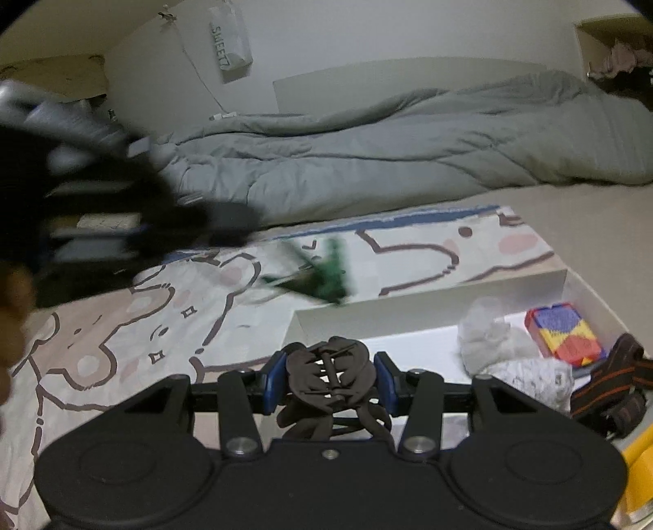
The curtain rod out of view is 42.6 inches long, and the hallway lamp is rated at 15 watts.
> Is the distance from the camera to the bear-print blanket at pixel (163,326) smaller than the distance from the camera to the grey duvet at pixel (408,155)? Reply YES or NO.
YES
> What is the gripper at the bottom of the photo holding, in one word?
Cord
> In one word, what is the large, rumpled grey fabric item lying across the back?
Duvet
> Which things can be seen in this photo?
Duvet, printed blanket, white box, crumpled wrapping, colourful block, strap, cord bundle
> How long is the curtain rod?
42.6 inches
